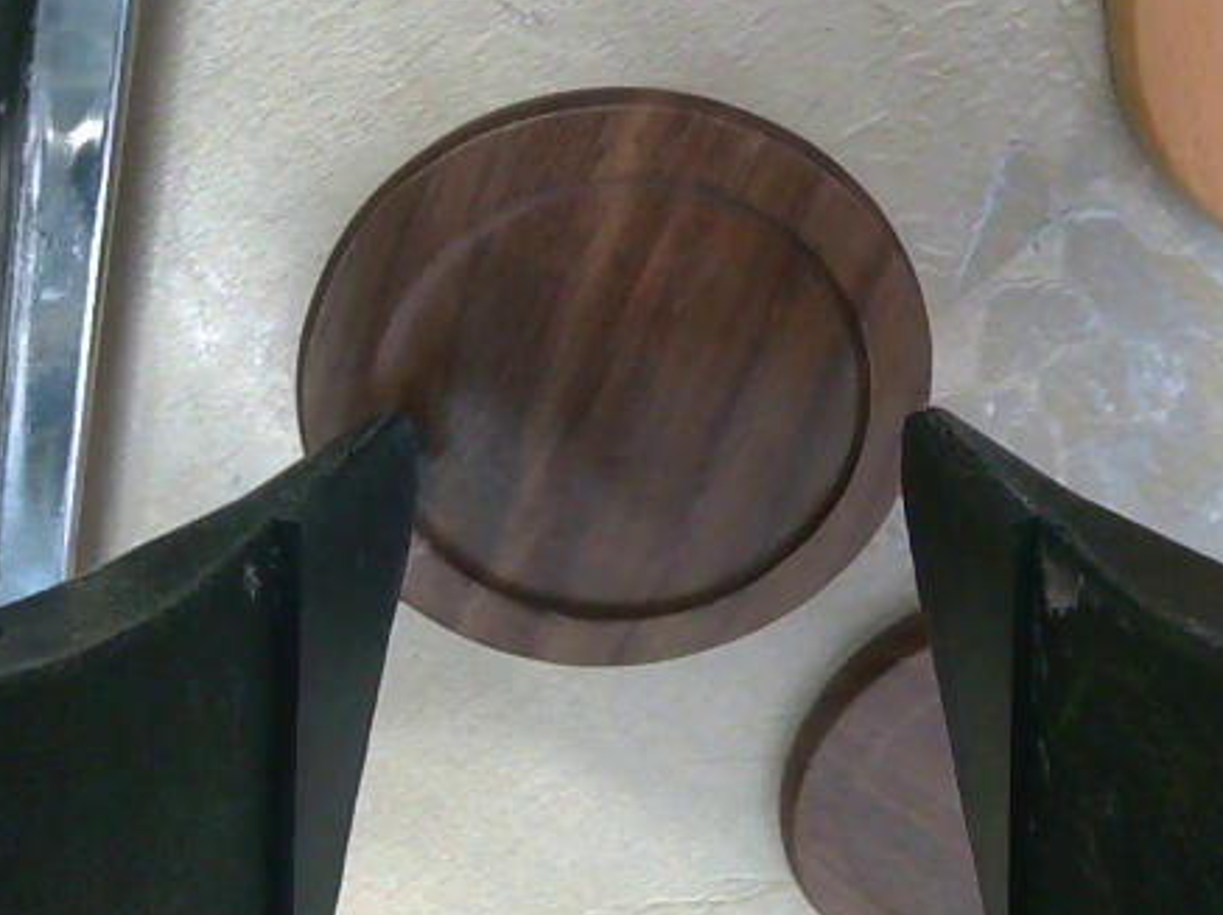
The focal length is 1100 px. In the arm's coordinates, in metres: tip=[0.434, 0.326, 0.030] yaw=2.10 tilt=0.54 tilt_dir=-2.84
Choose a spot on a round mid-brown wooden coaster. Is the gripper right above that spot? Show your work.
Round mid-brown wooden coaster: pixel (642, 320)
Where the gripper would land: (652, 414)
Error right in the image ≈ -0.001 m
Error up in the image ≈ 0.014 m
Image right, in the arm's axes = (cos(yaw), sin(yaw)) = (cos(2.10), sin(2.10)) = (-0.505, 0.863)
Image up, in the arm's axes = (-sin(yaw), cos(yaw)) = (-0.863, -0.505)
Move = error right × image right + error up × image up = -0.001 × (-0.505, 0.863) + 0.014 × (-0.863, -0.505) = (-0.012, -0.008) m
Target = tip + move = (0.434, 0.326) + (-0.012, -0.008) = (0.422, 0.318) m
Length of the move = √((-0.012)² + (-0.008)²) = 0.014 m
Lined up (within 0.02 m)? 0.014 < 0.02, so yes
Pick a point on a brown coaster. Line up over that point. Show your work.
Brown coaster: pixel (874, 815)
Where the gripper would land: (652, 414)
Error right in the image ≈ 0.039 m
Error up in the image ≈ -0.083 m
Image right, in the arm's axes = (cos(yaw), sin(yaw)) = (cos(2.10), sin(2.10)) = (-0.505, 0.863)
Image up, in the arm's axes = (-sin(yaw), cos(yaw)) = (-0.863, -0.505)
Move = error right × image right + error up × image up = 0.039 × (-0.505, 0.863) + (-0.083) × (-0.863, -0.505) = (0.052, 0.076) m
Target = tip + move = (0.434, 0.326) + (0.052, 0.076) = (0.486, 0.402) m
Length of the move = √(0.052² + 0.076²) = 0.092 m
Lined up already (within 0.02 m)? 0.092 ≥ 0.02, so no
